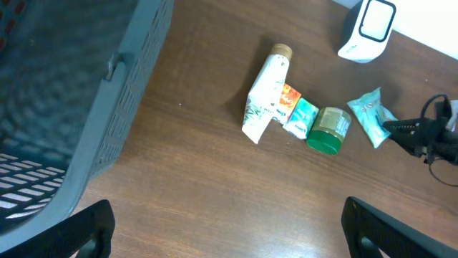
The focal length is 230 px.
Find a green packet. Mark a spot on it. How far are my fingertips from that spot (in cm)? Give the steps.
Where the fingertips would meet: at (227, 211), depth ≈ 9.5 cm
Green packet: at (373, 115), depth ≈ 53.2 cm
Ahead = object depth − fingertip depth = 53.2 − 9.5 = 43.7 cm
Right of the fingertips ≈ 33.2 cm
Down from the fingertips ≈ -6.7 cm
Total distance = √(ahead² + right² + down²) = √(43.7² + 33.2² + (-6.7)²) = 55.3 cm
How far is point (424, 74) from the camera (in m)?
0.619
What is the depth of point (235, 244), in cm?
45.9
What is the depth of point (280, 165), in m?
0.499
